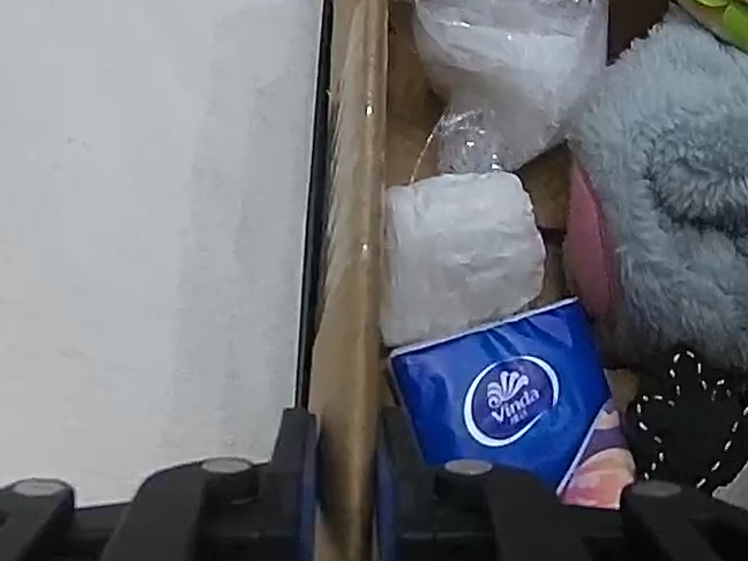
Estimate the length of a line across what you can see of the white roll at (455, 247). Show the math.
Actual size ~ 3.7 cm
Edge pixels: (442, 176), (470, 329)
Size in the image = sqrt((470 - 442)**2 + (329 - 176)**2) = 156 px
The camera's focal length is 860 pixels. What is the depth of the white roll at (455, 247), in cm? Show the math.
Depth = focal length * actual size / size in the image = 860 * 3.7 / 156 = 20.4 cm
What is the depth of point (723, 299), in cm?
18.3
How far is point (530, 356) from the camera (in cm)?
19.1
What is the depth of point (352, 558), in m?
0.12
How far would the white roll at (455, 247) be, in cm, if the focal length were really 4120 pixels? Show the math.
Depth = focal length * actual size / size in the image = 4120 * 3.7 / 156 = 97.7 cm
